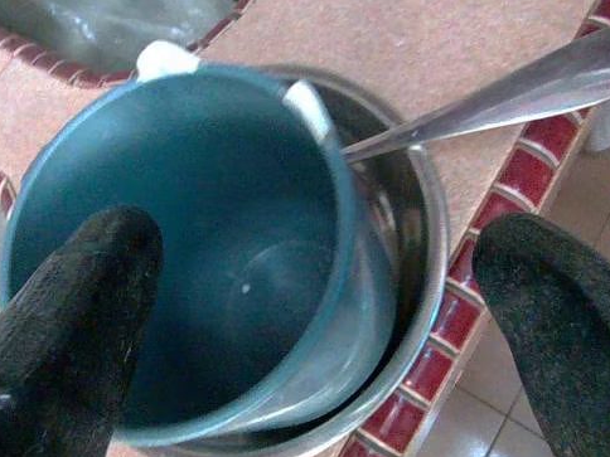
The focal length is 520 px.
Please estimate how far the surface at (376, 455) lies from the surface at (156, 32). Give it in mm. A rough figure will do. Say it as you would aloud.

Four hundred eight millimetres

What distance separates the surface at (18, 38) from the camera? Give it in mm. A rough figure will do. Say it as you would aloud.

Three hundred twelve millimetres

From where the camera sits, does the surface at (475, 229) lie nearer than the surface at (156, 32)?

Yes

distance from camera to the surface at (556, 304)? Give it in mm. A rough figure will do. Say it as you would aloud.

Seventy-eight millimetres

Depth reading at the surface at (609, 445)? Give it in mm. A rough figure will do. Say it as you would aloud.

Sixty-eight millimetres

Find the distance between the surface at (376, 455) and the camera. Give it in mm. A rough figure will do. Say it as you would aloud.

One hundred sixty-eight millimetres

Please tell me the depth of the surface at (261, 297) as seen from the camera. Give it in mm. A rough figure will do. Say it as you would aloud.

One hundred seventy-four millimetres

